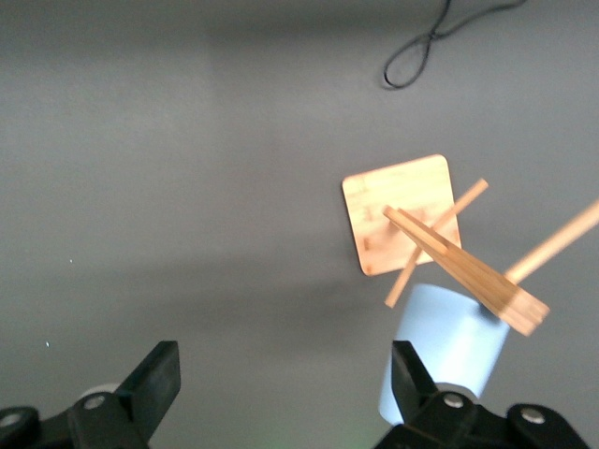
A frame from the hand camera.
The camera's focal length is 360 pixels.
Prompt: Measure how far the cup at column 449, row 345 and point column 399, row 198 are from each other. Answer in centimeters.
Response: About 31.1 centimeters

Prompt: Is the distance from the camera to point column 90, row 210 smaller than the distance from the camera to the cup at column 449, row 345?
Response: No

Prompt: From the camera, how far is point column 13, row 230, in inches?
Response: About 22.7 inches

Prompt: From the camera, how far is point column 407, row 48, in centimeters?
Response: About 51.4 centimeters

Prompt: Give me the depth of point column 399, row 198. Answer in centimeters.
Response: About 54.8 centimeters

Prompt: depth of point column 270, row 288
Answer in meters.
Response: About 0.593 meters

